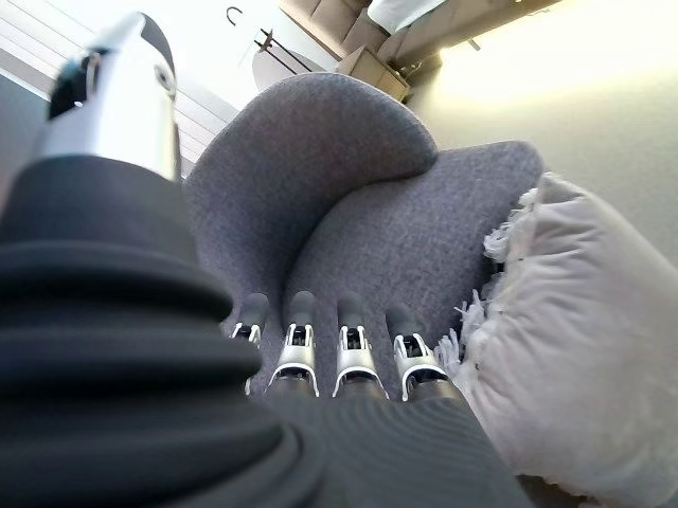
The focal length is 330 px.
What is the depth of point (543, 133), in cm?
102.6
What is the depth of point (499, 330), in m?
0.442
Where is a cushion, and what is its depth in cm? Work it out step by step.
Pixel: (576, 338)
Endpoints: (547, 480), (637, 233)
Apparent size = sqrt((637 - 547)^2 + (480 - 233)^2) = 263 px
Real size ≈ 32.3 cm
Depth = focal length * real size / apparent size = 330 * 32.3 / 263 = 40.5 cm
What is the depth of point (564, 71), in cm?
108.4
